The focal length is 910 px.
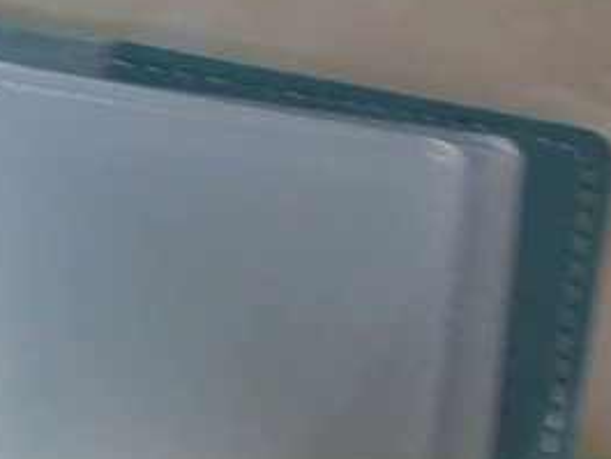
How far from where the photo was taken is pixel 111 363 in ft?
0.322

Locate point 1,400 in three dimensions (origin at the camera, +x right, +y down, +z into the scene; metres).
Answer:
(-0.031, 0.018, 0.098)

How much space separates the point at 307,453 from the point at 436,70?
0.153 feet

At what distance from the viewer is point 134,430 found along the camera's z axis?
0.323 ft

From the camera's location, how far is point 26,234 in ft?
0.321

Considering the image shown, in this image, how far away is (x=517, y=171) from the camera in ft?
0.340

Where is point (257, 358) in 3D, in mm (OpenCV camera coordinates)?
(-5, 14, 99)

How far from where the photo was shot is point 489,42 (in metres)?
0.108

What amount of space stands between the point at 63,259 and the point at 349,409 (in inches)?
1.33

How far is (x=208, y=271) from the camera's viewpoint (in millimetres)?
99

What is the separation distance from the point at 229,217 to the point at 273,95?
0.048ft

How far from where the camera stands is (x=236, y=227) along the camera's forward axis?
0.099m

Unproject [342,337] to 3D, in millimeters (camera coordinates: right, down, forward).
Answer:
(4, 12, 100)

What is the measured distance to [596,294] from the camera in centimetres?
10.5

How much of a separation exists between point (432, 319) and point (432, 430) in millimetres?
13

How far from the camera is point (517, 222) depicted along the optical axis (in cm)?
10.3

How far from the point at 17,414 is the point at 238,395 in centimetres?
2.2
